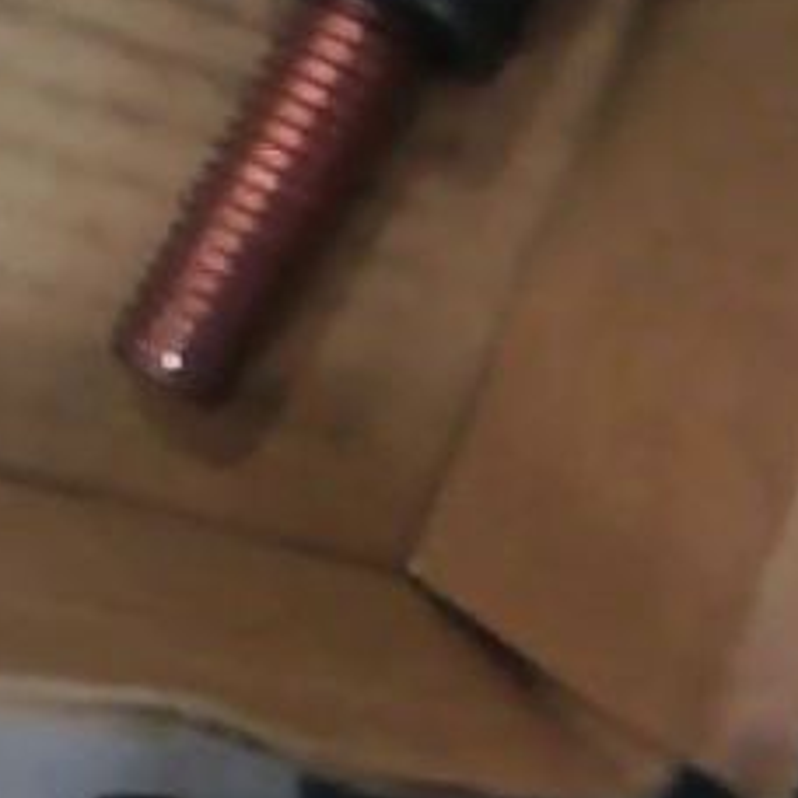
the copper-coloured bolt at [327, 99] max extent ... 27 millimetres.
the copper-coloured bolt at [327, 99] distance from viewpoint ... 107 millimetres.
